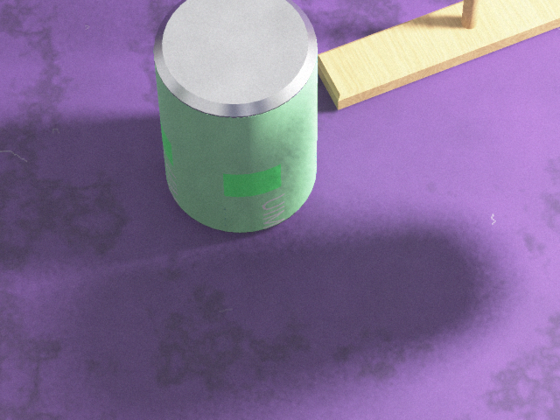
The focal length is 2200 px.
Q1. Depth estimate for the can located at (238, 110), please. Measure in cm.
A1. 97.3 cm

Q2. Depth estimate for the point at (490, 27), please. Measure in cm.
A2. 111.2 cm

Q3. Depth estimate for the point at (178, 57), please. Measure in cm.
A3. 98.5 cm

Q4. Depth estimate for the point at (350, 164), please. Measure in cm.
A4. 108.5 cm

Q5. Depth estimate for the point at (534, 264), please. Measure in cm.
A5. 105.5 cm

